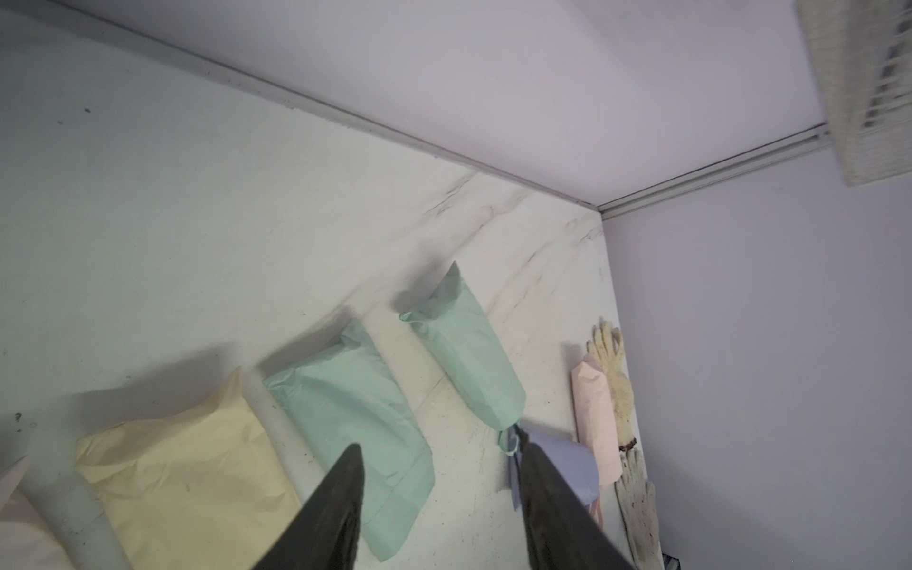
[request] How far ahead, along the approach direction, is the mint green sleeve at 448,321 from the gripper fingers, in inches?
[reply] 8.1
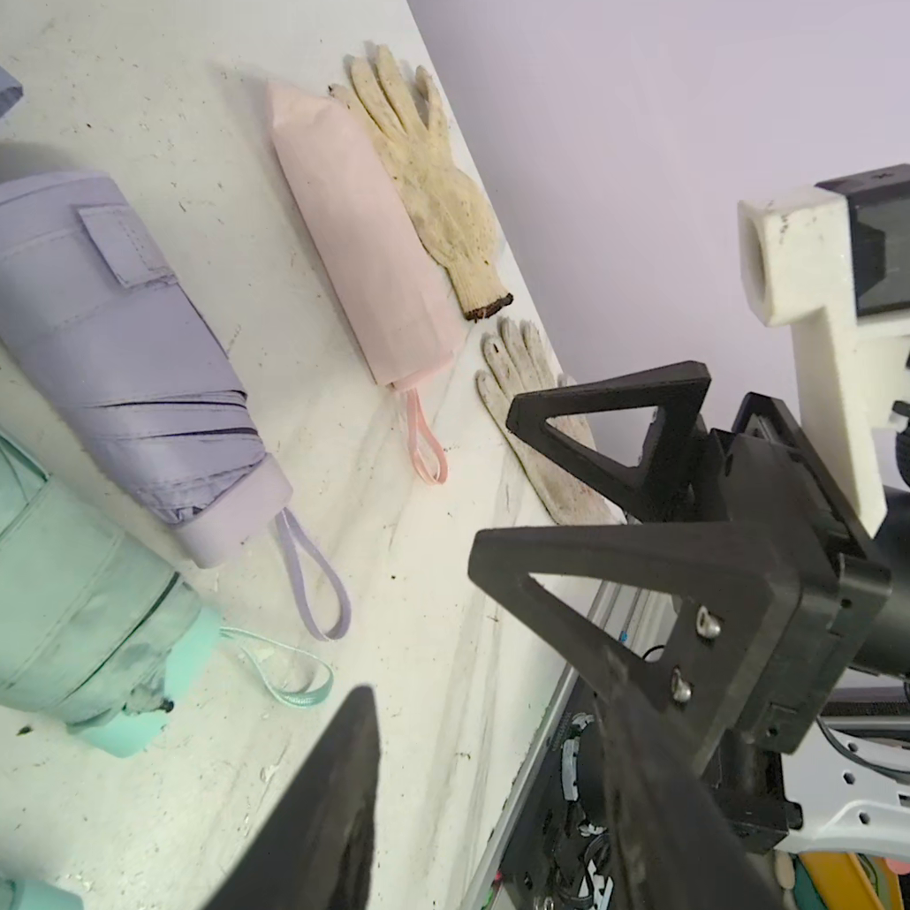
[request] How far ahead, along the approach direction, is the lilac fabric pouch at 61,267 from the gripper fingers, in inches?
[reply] 6.0
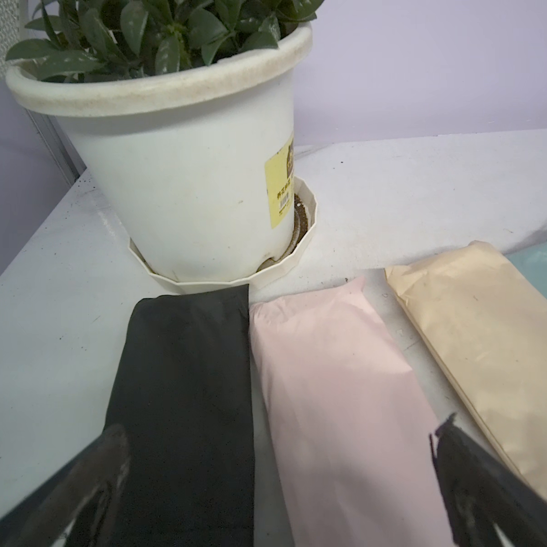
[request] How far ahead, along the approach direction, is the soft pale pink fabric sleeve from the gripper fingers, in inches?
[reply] 1.7
